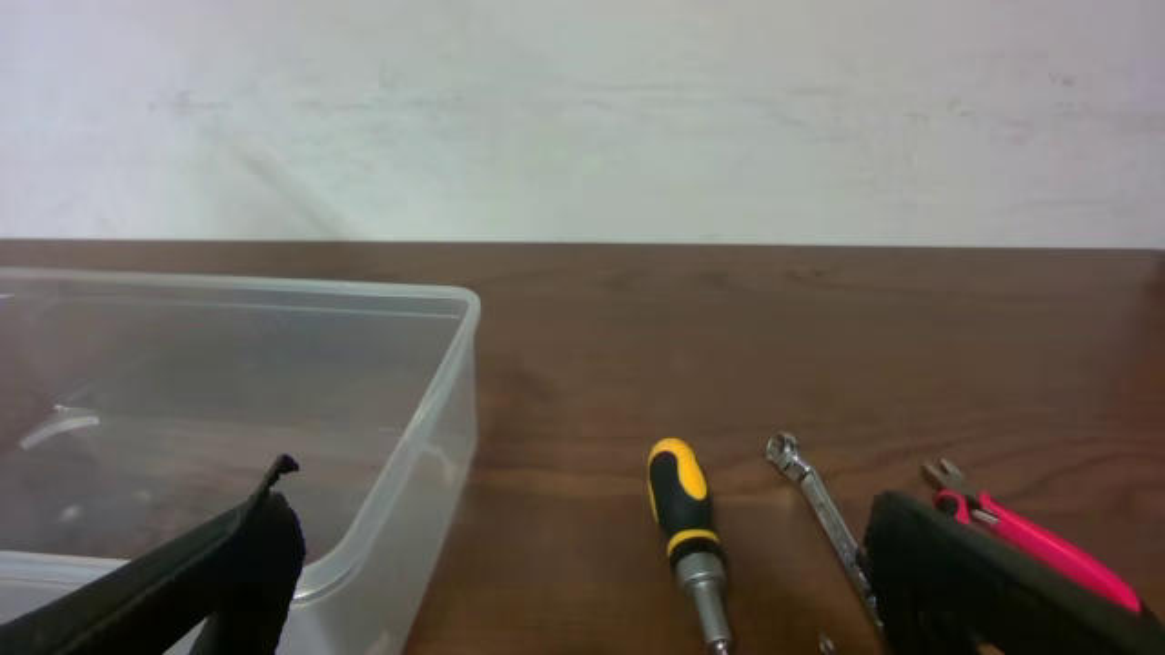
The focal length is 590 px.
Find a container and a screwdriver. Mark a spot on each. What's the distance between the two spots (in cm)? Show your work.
Container: pixel (179, 375), depth ≈ 33.5 cm
Screwdriver: pixel (678, 484), depth ≈ 28.9 cm
Offset across the image ≈ 28.1 cm
Depth offset = 33.5 − 28.9 = 4.6 cm
Total distance = √(offset across the image² + depth offset²) = √(28.1² + 4.6²) = 28.5 cm
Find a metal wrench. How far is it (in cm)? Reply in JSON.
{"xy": [783, 453], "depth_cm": 33.9}
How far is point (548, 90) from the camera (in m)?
0.543
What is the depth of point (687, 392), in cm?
40.0
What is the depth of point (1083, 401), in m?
0.387
